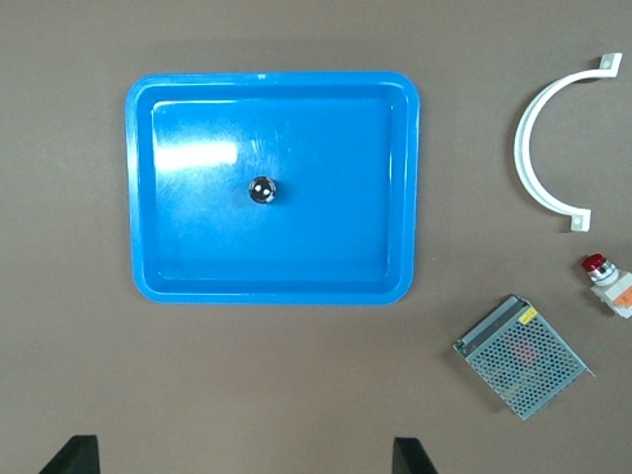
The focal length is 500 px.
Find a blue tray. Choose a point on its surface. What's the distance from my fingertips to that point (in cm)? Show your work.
Where the fingertips would meet: at (245, 464), depth ≈ 16.4 cm
Blue tray: at (273, 289), depth ≈ 60.9 cm
Forward = object depth − fingertip depth = 60.9 − 16.4 = 44.5 cm
Right of the fingertips ≈ 0.6 cm
Down from the fingertips ≈ -4.6 cm
Total distance = √(forward² + right² + down²) = √(44.5² + 0.6² + (-4.6)²) = 44.7 cm
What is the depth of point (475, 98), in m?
0.58
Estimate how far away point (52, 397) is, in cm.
66.0
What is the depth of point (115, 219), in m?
0.62
